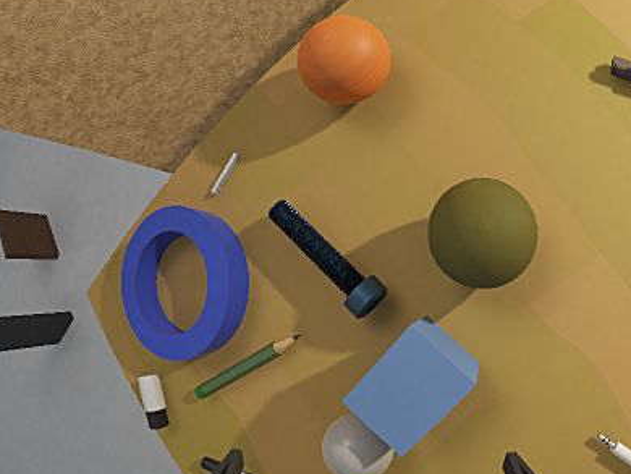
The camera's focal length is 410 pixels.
How far across, left or right, is the pencil seen at (245,368) from the jaws? Answer: left by 8.3 cm
How far would my fingertips travel in a straight line to get to the plug seen at (628,457)? Answer: 16.9 cm
I'm aiming for the bolt: left or right from here? Answer: left
